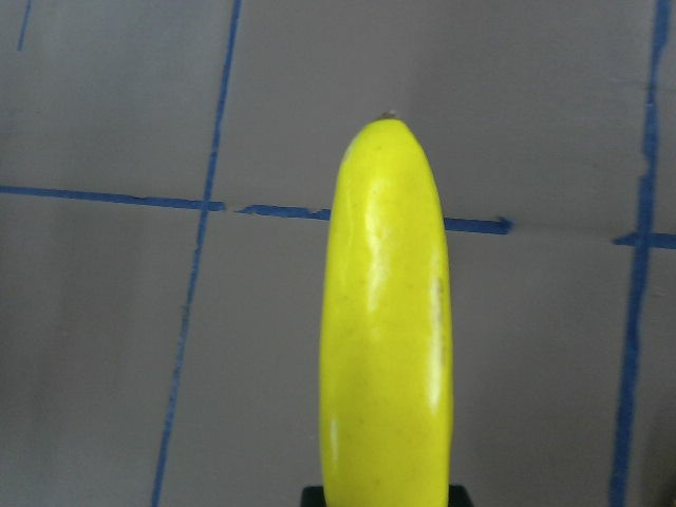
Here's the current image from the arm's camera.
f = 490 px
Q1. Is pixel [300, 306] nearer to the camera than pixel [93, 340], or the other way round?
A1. pixel [300, 306]

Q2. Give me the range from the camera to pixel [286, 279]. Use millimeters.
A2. 462 mm

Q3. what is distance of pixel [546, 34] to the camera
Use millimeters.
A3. 388 mm

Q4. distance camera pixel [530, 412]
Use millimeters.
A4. 358 mm

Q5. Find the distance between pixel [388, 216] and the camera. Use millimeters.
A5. 135 mm

